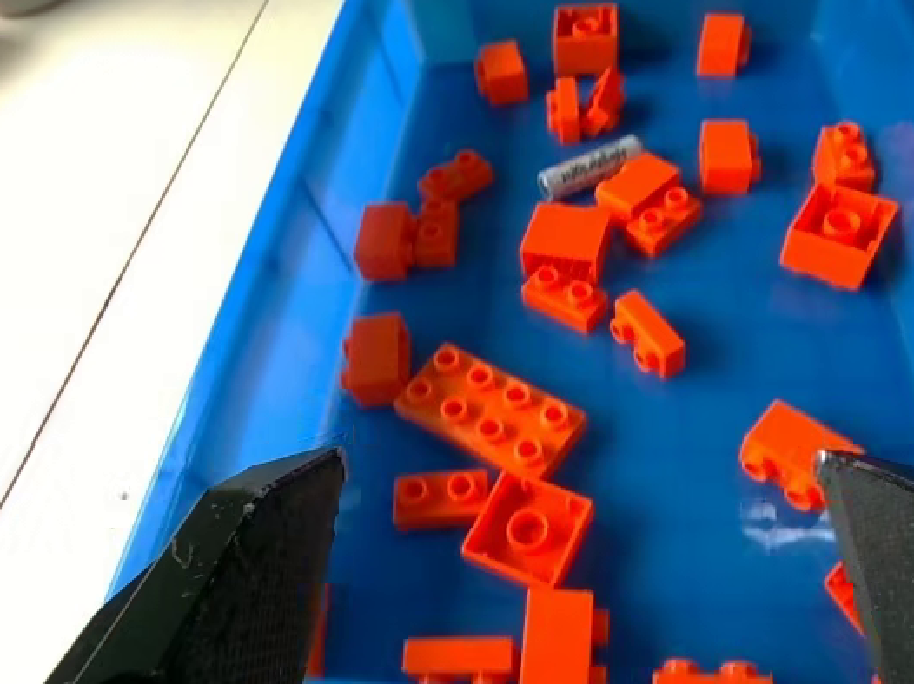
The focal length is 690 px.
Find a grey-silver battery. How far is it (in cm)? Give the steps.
Pixel: (576, 174)
Endpoints: (541, 189), (641, 148)
Size in the image = sqrt((641 - 541)^2 + (189 - 148)^2) = 108 px
Physical size ≈ 4.5 cm
Distance = focal length * physical size / size in the image = 690 * 4.5 / 108 = 28.8 cm
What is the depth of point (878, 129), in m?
0.254
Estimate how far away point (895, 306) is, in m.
0.234
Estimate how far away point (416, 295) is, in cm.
26.3
